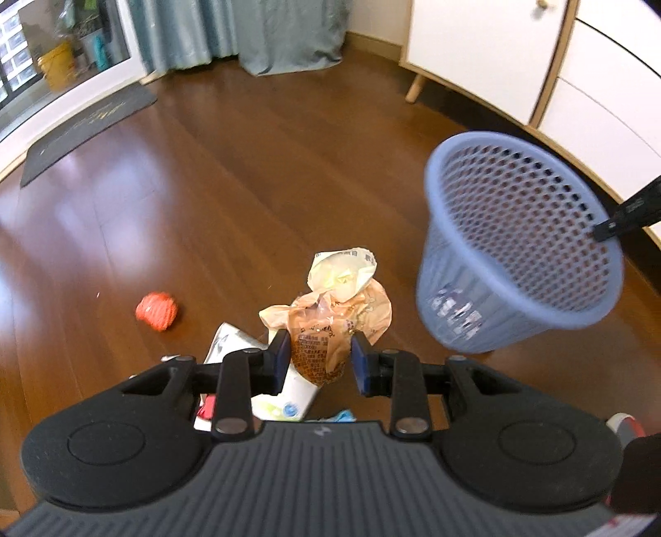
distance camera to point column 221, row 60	989 mm.
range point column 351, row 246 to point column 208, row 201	276 mm.
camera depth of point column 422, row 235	474 mm.
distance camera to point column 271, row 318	148 mm.
